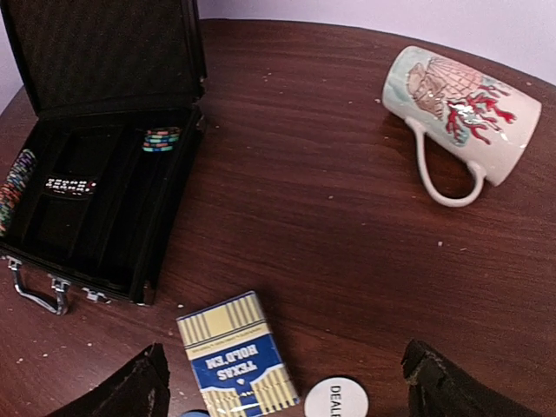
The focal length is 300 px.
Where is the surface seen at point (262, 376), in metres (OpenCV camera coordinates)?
(-0.014, 0.120, 0.184)

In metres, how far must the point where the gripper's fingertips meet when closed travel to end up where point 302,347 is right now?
0.13

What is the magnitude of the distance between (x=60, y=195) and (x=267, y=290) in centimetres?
26.3

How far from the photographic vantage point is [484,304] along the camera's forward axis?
0.20 meters

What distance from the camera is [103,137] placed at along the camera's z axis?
31.8cm

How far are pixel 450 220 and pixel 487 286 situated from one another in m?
0.07

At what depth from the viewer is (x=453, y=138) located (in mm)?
225

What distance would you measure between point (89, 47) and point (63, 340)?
0.33 m

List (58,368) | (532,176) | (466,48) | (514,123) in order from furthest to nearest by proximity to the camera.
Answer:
(466,48), (532,176), (58,368), (514,123)

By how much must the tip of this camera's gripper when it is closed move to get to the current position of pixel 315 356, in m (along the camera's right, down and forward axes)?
(0.024, 0.060, 0.112)

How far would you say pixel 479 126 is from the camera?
199mm

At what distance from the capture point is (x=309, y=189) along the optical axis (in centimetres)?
26.7

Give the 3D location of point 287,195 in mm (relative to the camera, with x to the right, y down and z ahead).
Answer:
(5, -9, 267)

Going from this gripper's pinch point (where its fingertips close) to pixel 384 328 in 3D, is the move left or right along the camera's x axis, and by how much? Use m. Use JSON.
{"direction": "right", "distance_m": 0.078}

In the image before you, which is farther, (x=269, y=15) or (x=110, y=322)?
(x=269, y=15)

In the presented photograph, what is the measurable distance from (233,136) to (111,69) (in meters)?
0.17

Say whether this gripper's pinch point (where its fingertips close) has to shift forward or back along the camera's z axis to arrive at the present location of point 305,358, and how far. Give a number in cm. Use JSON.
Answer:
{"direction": "forward", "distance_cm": 11.2}

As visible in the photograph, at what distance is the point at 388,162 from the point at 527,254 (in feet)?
0.56

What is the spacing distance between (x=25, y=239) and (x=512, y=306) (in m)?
0.51

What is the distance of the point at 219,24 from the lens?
424 mm

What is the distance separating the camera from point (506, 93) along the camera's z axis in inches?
7.36

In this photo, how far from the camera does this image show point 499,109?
18.7 centimetres

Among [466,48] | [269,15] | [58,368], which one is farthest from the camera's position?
[269,15]

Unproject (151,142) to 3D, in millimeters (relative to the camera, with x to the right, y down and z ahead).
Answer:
(-131, -65, 272)

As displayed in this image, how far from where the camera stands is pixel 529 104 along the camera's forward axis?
0.18 metres

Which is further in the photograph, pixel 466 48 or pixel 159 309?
pixel 466 48

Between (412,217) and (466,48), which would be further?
(466,48)
